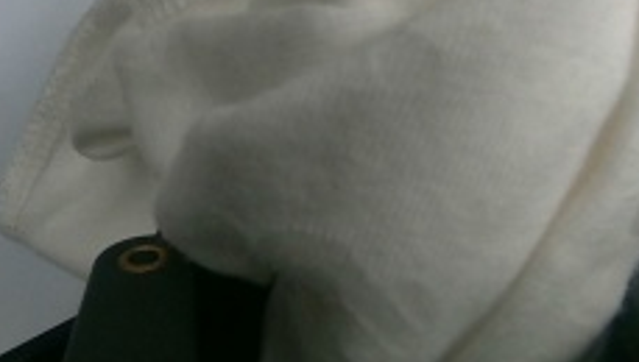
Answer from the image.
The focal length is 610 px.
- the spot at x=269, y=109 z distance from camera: 6 cm.
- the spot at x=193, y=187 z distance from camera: 7 cm.
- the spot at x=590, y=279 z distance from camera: 7 cm.
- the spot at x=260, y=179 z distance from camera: 7 cm.
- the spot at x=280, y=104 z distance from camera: 6 cm.
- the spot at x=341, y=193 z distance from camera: 6 cm.
